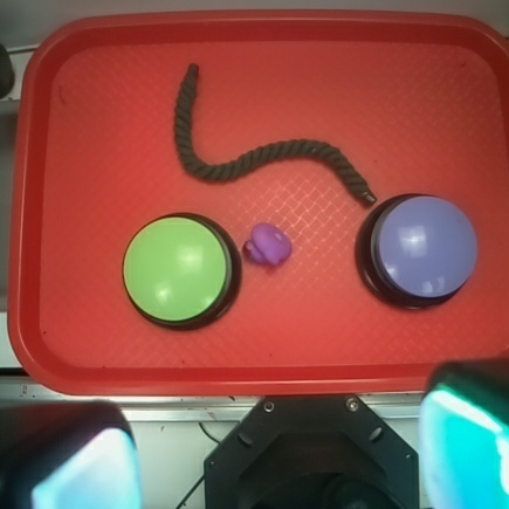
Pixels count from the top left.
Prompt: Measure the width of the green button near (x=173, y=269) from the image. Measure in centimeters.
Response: I'd put it at 7.4 centimeters.

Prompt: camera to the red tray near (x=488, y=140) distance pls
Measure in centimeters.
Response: Somewhere near 31.3 centimeters.

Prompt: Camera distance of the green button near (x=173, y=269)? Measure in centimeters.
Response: 26.5 centimeters or so.

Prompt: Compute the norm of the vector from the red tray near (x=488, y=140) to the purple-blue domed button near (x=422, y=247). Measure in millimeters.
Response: Straight line: 130 millimeters.

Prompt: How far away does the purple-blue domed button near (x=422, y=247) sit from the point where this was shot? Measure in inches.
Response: The purple-blue domed button near (x=422, y=247) sits about 10.4 inches away.

